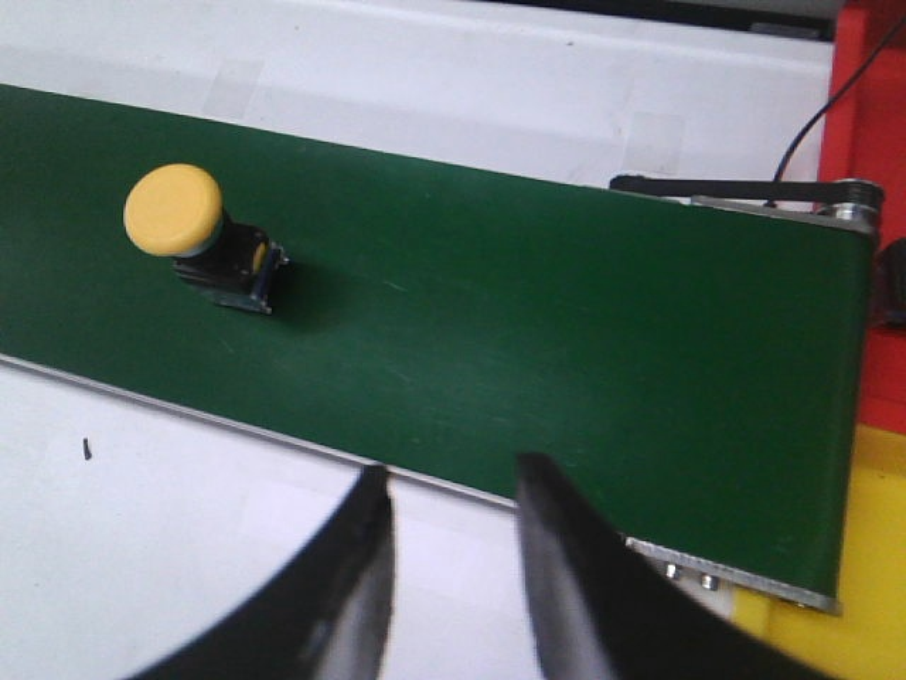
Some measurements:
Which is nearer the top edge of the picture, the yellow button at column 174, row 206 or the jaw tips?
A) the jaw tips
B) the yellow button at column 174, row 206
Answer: B)
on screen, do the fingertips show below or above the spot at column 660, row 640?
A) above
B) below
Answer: A)
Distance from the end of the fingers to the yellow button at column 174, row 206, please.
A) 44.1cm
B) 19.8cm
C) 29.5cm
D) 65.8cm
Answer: B)
